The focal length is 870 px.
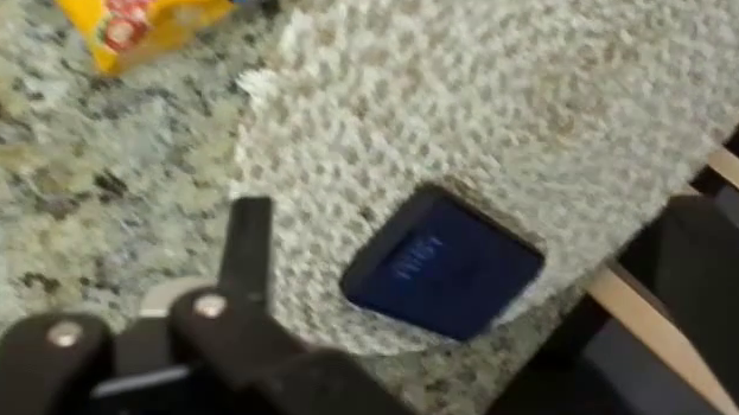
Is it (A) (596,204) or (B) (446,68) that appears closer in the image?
(B) (446,68)

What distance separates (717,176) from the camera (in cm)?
79.0

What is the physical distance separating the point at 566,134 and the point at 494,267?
0.08 m

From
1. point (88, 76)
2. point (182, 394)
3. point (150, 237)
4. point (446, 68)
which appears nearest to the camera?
point (182, 394)

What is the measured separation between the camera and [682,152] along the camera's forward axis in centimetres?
56.6

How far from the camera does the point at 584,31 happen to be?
1.381 feet

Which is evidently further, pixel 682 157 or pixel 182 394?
pixel 682 157

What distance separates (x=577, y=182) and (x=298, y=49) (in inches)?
9.60

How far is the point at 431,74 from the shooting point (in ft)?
1.24

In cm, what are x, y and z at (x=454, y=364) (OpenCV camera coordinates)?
(5.9, 11.0, 62.6)

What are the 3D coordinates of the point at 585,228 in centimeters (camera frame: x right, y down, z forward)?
(13.6, 1.2, 56.1)

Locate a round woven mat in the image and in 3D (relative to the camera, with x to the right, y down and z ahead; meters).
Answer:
(558,2), at (0.085, -0.093, 0.395)

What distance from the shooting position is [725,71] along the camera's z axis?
1.725ft

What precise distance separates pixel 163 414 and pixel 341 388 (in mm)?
32

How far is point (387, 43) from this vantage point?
0.35 m

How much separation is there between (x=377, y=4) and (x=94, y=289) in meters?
0.17

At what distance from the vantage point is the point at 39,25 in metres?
0.27

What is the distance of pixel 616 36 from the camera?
1.436 ft
